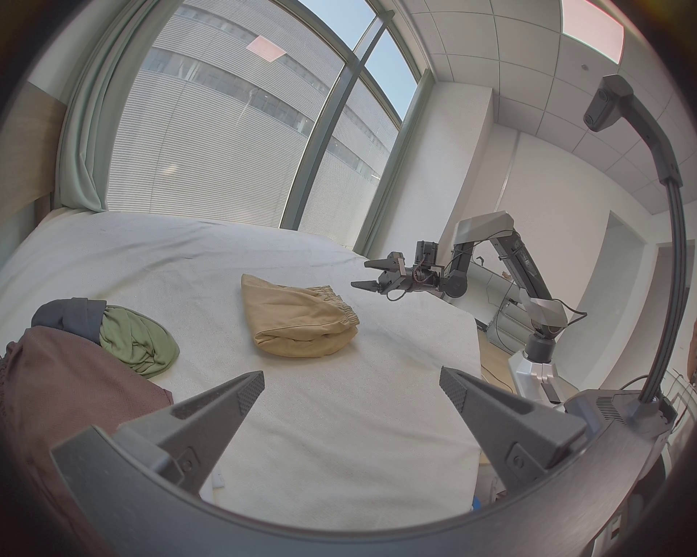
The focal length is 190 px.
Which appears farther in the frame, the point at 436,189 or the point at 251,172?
the point at 436,189

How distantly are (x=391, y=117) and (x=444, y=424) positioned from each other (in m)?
2.681

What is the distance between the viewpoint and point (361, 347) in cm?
42.9

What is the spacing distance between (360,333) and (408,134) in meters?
2.347

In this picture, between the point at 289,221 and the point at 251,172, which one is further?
the point at 289,221

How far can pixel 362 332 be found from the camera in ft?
1.599

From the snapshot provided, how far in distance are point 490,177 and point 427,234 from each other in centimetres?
143.1

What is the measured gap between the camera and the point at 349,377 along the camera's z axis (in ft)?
1.082

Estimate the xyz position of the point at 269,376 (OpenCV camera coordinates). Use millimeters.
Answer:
(-125, 156, 266)

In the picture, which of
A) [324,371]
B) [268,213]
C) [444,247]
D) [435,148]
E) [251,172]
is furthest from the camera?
[444,247]

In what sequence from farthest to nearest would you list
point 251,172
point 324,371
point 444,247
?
point 444,247
point 251,172
point 324,371

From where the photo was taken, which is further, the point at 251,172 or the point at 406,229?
the point at 406,229

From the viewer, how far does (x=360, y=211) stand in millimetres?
2144

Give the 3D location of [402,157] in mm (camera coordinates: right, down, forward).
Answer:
(626, -1409, 1912)

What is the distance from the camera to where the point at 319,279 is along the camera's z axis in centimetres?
70.7

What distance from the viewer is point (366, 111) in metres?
1.475

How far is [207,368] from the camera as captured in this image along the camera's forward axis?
225mm

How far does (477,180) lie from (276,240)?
2742 mm

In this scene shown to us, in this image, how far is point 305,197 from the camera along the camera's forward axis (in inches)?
57.02

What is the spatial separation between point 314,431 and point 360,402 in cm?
10.0

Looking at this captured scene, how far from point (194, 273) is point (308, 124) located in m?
1.463

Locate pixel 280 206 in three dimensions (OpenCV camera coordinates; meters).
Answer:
(-0.564, -0.597, 1.448)

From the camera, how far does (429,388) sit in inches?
14.30
